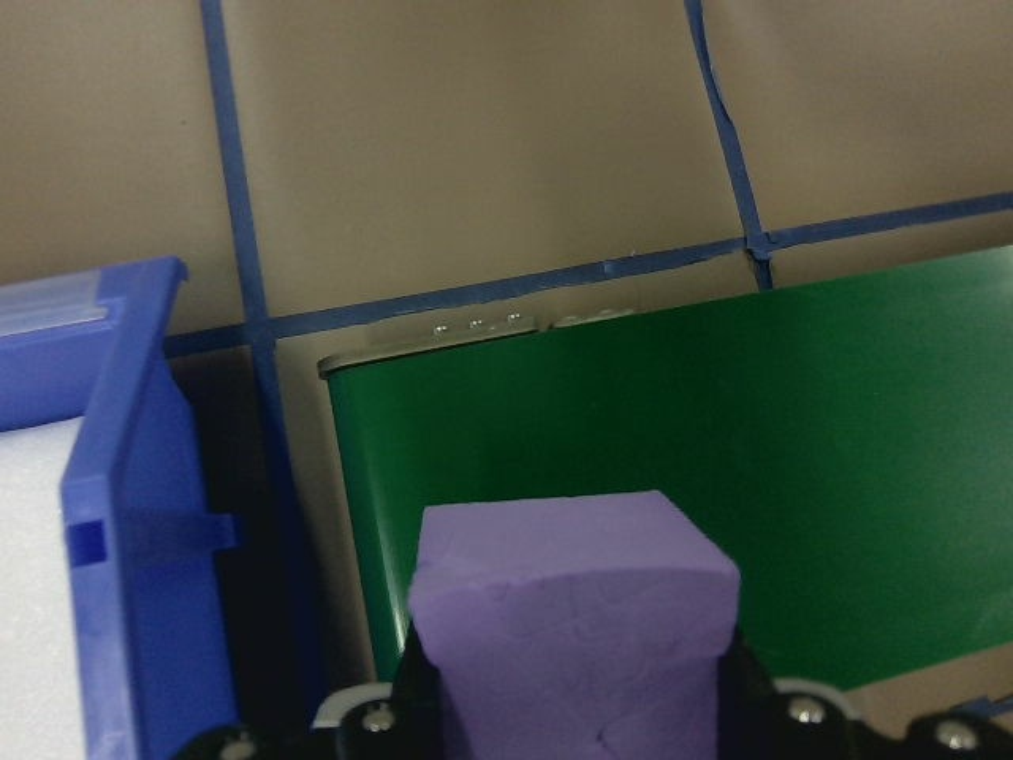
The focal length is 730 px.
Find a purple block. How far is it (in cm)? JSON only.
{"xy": [575, 618], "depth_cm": 12.7}
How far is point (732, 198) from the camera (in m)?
0.369
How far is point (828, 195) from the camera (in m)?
0.375
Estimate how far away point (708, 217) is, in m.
0.365
